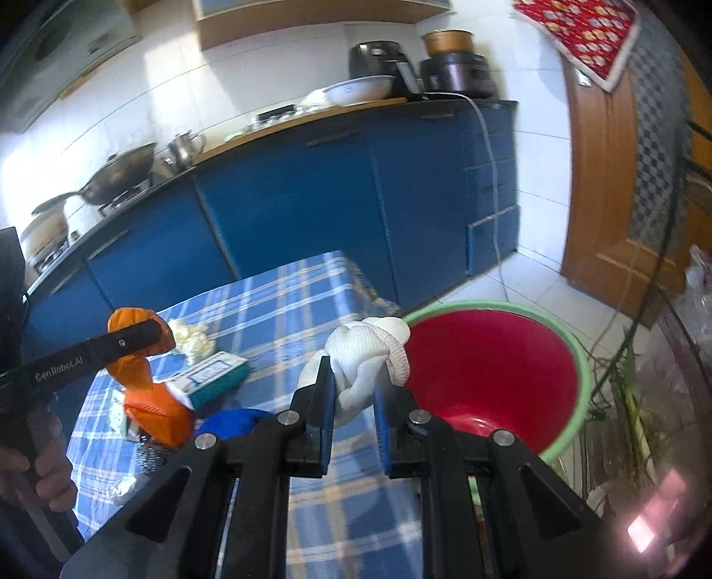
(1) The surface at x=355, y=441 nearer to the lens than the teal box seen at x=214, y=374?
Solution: Yes
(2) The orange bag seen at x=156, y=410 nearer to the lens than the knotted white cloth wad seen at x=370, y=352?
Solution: No
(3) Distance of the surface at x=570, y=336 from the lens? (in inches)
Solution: 9.0
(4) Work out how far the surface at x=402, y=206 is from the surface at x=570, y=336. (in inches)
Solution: 27.5
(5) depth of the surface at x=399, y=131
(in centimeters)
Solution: 70.9
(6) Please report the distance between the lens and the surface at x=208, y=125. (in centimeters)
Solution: 84.7
